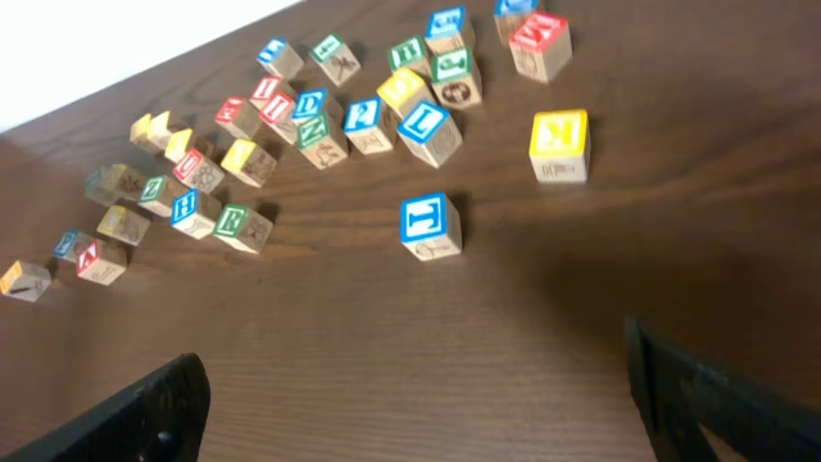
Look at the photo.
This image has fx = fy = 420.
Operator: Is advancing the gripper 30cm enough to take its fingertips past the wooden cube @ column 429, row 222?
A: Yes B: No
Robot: A
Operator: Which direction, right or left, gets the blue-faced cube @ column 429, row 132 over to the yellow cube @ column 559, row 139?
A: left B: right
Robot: B
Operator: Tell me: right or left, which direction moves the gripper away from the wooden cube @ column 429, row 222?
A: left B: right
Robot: A
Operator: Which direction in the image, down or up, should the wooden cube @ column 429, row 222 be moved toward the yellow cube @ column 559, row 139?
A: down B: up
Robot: B
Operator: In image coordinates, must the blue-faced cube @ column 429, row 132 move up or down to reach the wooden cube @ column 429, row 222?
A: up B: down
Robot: B
